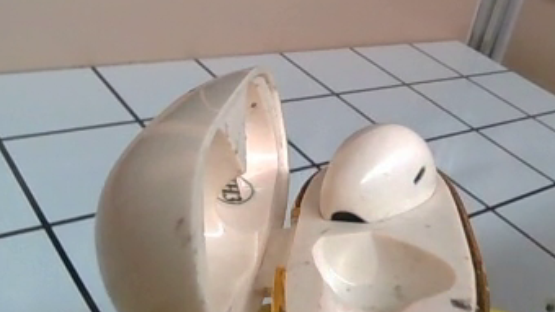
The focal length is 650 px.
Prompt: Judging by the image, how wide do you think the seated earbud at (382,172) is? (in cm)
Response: 1.5 centimetres

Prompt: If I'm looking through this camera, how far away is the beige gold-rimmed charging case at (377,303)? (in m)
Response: 0.068 metres

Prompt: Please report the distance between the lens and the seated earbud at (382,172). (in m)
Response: 0.082 metres

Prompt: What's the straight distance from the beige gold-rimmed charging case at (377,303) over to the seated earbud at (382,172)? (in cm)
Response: 1.9 centimetres

